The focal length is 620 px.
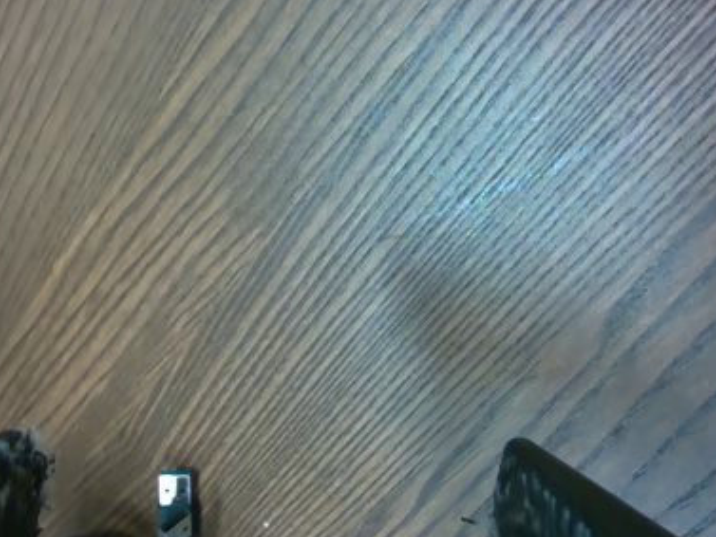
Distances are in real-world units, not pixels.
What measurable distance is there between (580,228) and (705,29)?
59 mm

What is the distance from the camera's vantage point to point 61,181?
25.4cm

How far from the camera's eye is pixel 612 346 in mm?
185

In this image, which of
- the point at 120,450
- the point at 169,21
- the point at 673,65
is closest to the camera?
the point at 673,65

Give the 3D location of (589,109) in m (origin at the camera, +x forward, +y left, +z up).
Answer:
(0.180, -0.064, 0.045)

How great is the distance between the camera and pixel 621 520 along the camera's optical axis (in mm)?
72

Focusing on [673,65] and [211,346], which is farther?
[211,346]

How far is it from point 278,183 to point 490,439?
0.358ft

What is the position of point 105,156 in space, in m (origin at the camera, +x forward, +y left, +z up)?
(0.244, 0.105, 0.047)

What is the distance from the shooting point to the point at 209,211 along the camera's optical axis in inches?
8.96

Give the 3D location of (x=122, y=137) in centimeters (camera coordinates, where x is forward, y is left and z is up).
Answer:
(23.9, 9.6, 5.3)

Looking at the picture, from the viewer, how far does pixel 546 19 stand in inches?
7.14

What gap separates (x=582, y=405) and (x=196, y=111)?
16.3 cm

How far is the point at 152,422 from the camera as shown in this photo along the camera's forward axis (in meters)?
0.248

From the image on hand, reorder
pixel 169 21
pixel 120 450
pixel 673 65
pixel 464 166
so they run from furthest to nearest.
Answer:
1. pixel 120 450
2. pixel 169 21
3. pixel 464 166
4. pixel 673 65

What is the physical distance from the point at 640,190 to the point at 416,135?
6.5cm

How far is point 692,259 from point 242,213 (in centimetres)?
14.0

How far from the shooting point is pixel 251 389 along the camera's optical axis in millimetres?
229

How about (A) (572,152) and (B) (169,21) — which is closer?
(A) (572,152)

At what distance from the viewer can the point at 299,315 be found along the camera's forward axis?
0.219m

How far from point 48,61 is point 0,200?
2.74 inches

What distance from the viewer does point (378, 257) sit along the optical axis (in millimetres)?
206

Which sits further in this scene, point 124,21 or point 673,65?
point 124,21
